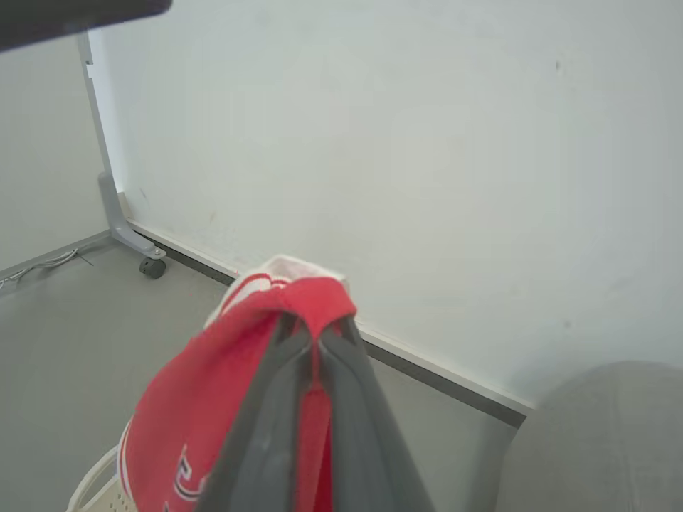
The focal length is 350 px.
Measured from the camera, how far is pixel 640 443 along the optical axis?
0.286m

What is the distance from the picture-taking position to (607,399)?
1.132ft

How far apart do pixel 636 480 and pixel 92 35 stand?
113.7 cm

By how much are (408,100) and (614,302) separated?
0.409 meters

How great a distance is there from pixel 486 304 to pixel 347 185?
0.311 metres

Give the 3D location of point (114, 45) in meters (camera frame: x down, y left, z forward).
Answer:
(-0.471, 0.505, 0.767)

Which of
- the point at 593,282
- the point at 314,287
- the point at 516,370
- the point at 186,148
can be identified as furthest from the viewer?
the point at 186,148

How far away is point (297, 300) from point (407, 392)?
0.656m

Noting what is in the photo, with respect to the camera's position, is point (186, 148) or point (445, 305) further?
point (186, 148)

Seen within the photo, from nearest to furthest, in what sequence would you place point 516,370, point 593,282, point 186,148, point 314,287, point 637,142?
1. point 314,287
2. point 637,142
3. point 593,282
4. point 516,370
5. point 186,148

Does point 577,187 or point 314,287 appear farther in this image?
point 577,187

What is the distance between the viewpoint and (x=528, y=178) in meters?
0.482

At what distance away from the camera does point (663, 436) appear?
284 millimetres

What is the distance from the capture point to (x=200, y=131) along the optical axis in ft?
2.439

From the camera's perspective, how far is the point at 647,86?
0.391 meters

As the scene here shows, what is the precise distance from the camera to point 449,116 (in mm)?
504

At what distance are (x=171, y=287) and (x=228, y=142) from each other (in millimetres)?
411

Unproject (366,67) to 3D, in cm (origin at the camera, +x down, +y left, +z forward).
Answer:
(-27.9, -3.7, 53.3)

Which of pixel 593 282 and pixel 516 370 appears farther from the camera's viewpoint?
pixel 516 370

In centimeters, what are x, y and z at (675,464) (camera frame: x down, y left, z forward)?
(16.8, -27.1, 26.0)

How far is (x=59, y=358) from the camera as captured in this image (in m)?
0.656

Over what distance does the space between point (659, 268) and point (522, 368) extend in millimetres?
247

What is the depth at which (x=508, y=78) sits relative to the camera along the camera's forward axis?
0.453 metres
